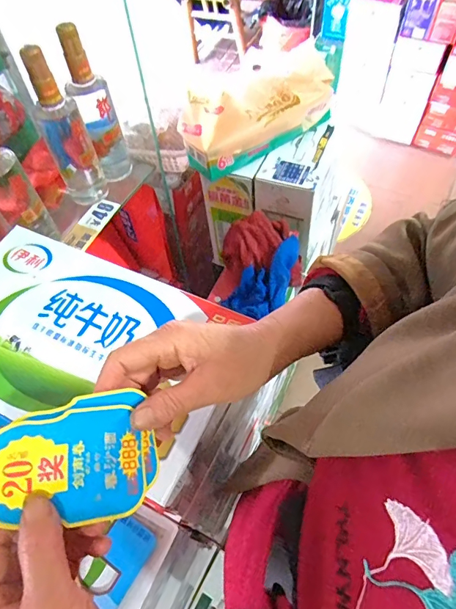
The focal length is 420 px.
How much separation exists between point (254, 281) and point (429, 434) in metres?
0.526

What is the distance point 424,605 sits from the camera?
0.606ft

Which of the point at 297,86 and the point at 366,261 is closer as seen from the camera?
the point at 366,261

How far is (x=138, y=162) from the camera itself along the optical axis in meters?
0.829

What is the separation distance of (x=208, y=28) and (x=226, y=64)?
22.7 centimetres

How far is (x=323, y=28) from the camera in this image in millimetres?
1818

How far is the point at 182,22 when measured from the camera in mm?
2398

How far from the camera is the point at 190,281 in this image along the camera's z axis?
42.63 inches

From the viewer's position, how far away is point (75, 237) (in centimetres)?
73.0

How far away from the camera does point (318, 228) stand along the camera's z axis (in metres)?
1.047

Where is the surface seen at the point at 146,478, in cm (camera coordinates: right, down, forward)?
(-5.4, 11.5, 27.5)

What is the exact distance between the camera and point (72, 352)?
44.2 cm

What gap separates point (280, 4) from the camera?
190.2cm

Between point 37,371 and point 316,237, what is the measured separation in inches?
31.10

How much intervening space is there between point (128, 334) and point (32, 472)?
0.687ft

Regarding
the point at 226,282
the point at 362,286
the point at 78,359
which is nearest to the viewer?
the point at 362,286

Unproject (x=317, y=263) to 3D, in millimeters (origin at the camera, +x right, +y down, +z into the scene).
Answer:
(80, -36, 374)

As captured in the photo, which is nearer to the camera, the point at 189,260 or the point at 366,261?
the point at 366,261

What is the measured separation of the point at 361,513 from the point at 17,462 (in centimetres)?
19.8

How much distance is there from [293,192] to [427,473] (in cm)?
64.5

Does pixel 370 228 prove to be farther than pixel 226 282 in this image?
Yes

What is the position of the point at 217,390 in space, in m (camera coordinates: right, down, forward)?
(-0.007, 0.058, 0.280)

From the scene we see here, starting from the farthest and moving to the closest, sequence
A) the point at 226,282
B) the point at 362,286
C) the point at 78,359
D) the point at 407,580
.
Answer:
1. the point at 226,282
2. the point at 78,359
3. the point at 362,286
4. the point at 407,580
